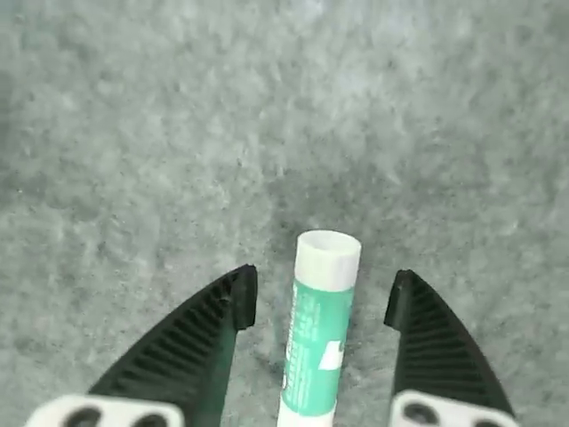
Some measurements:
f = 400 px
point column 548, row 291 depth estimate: 0.139 m
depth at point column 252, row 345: 0.146 m
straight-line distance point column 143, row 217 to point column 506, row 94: 0.120 m
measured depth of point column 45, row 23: 0.115 m
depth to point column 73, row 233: 0.133 m
